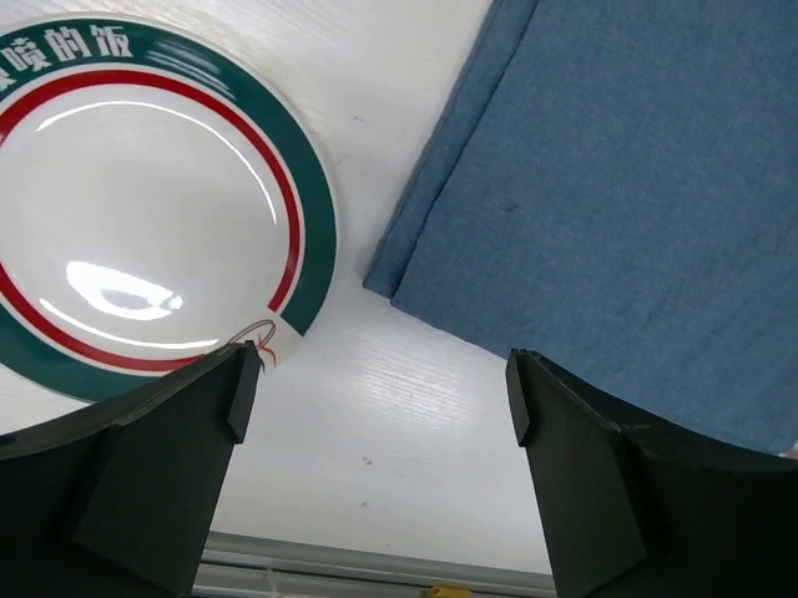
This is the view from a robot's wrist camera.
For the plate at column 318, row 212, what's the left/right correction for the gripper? Left: 3.9 centimeters.
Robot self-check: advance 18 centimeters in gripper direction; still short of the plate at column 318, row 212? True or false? False.
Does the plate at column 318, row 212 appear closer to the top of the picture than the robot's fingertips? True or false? True.
